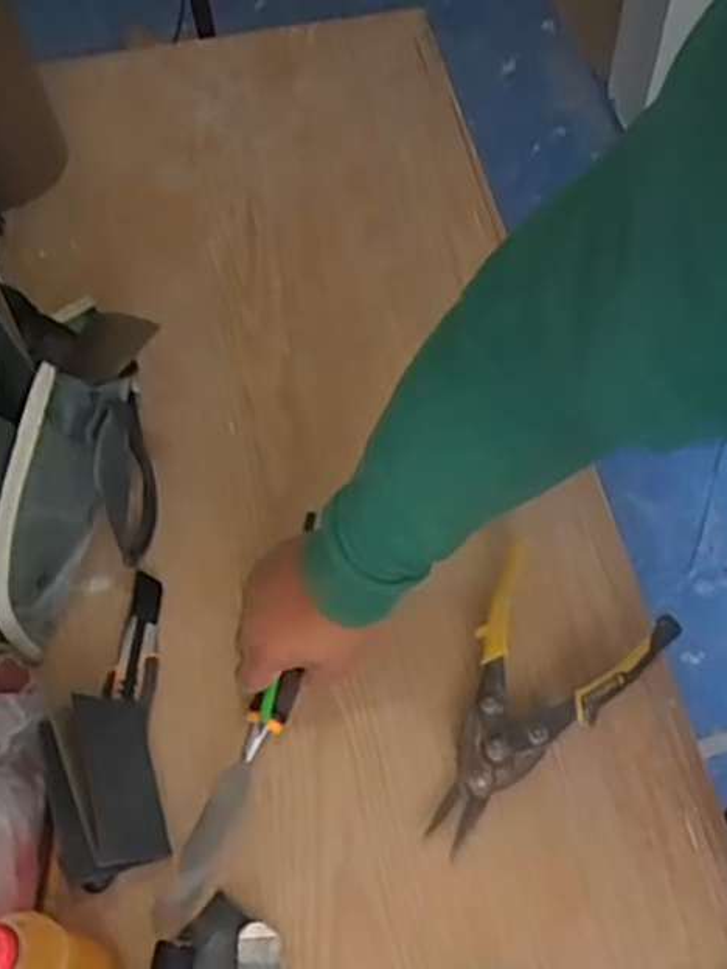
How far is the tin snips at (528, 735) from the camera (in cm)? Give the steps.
Edge pixels: (425, 834), (675, 619)
Physical size ≈ 24.1 cm
Apparent size = √((675 − 425)² + (834 − 619)²) = 330 px
Focal length ≈ 910 px
Distance from the camera = focal length × physical size / apparent size = 910 × 24.1 / 330 = 66.5 cm
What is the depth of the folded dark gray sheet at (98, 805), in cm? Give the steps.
Edge pixels: (76, 695), (108, 885)
Physical size ≈ 13.2 cm
Apparent size = √((108 − 76)² + (885 − 695)²) = 193 px
Distance from the camera = focal length × physical size / apparent size = 910 × 13.2 / 193 = 62.2 cm
